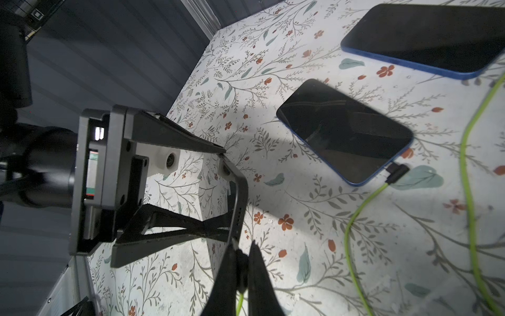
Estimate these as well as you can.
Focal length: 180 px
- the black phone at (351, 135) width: 7.4 centimeters
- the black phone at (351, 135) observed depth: 19.4 centimeters
